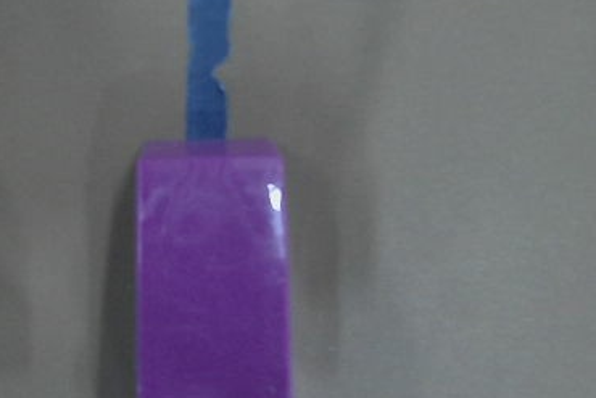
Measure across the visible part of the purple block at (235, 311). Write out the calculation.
Real span ≈ 2.9 cm
Opposite edges: (139, 313), (288, 310)
Span in pixels = √((288 − 139)² + (313 − 310)²) = 149 px
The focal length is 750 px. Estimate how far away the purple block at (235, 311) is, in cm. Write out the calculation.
Depth = focal length × real span ÷ span in pixels = 750 × 2.9 ÷ 149 = 14.6 cm
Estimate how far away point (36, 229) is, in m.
0.180
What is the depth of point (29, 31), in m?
0.174
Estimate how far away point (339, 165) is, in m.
0.179
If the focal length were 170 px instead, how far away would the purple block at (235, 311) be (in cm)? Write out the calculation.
Depth = focal length × real span ÷ span in pixels = 170 × 2.9 ÷ 149 = 3.3 cm
